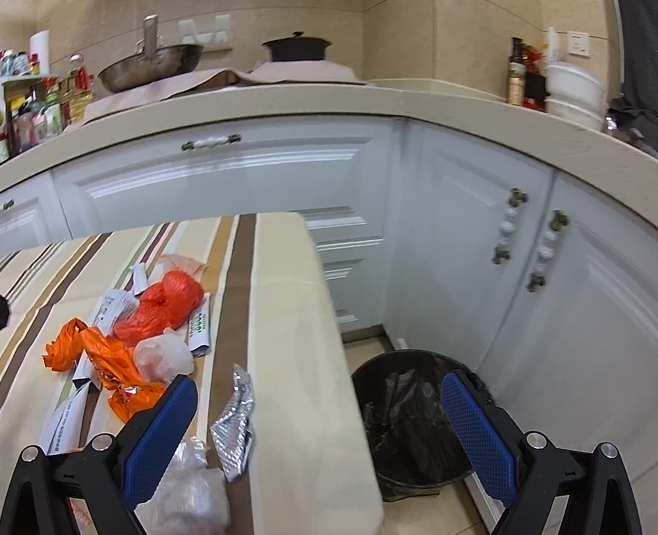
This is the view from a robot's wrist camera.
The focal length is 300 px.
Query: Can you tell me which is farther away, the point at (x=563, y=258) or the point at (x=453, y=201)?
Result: the point at (x=453, y=201)
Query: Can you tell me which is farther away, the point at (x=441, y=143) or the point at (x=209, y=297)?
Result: the point at (x=441, y=143)
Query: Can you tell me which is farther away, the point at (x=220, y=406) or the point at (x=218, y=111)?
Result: the point at (x=218, y=111)
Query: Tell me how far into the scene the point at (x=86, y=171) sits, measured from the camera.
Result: approx. 469mm
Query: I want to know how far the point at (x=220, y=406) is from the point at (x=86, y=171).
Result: approx. 605mm
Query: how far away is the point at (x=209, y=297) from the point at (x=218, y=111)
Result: approx. 392mm
